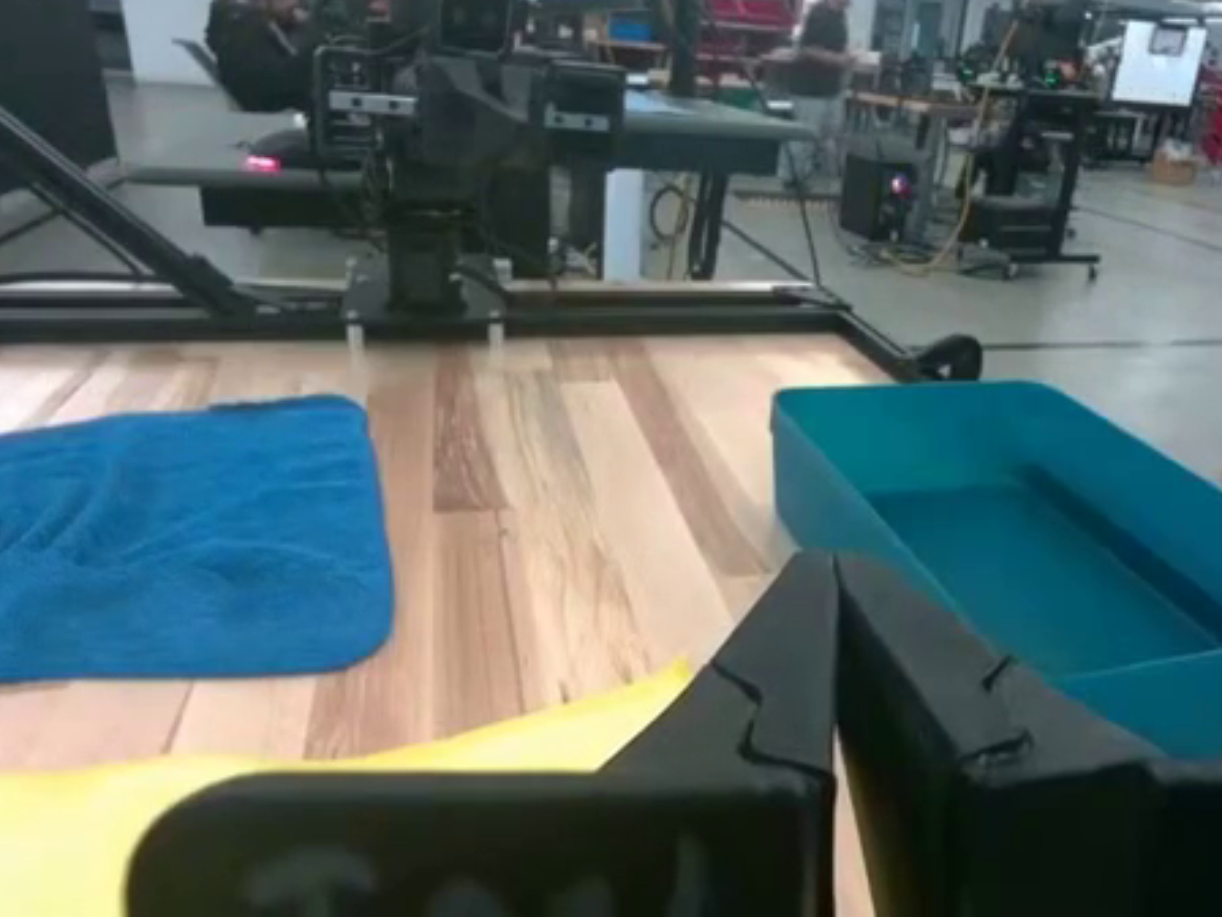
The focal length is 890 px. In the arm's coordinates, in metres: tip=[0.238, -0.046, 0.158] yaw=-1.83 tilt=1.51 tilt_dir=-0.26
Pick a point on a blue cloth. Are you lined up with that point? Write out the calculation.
Blue cloth: at (142, 545)
Going straight down, the gripper lands: below the picture
Error right in the picture ≈ -0.264 m
Error up in the picture ≈ 0.256 m
Picture right, in the arm's axes = (cos(yaw), sin(yaw)) = (cos(-1.83), sin(-1.83)) = (-0.256, -0.967)
Picture up, in the arm's axes = (-sin(yaw), cos(yaw)) = (0.967, -0.256)
Move = error right * picture right + error up * picture up = -0.264 * (-0.256, -0.967) + 0.256 * (0.967, -0.256) = (0.315, 0.190) m
Goal = tip + move = (0.238, -0.046) + (0.315, 0.190) = (0.553, 0.144) m
Distance to move = sqrt(0.315^2 + 0.190^2) = 0.368 m
Lined up (within 0.02 m)? 0.368 >= 0.02, so no
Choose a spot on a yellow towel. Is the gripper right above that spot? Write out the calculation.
Yellow towel: at (14, 847)
Going straight down, the gripper lands: below the picture
Error right in the picture ≈ -0.185 m
Error up in the picture ≈ 0.078 m
Picture right, in the arm's axes = (cos(yaw), sin(yaw)) = (cos(-1.83), sin(-1.83)) = (-0.256, -0.967)
Picture up, in the arm's axes = (-sin(yaw), cos(yaw)) = (0.967, -0.256)
Move = error right * picture right + error up * picture up = -0.185 * (-0.256, -0.967) + 0.078 * (0.967, -0.256) = (0.123, 0.159) m
Goal = tip + move = (0.238, -0.046) + (0.123, 0.159) = (0.361, 0.113) m
Distance to move = sqrt(0.123^2 + 0.159^2) = 0.201 m
Lined up (within 0.02 m)? 0.201 >= 0.02, so no
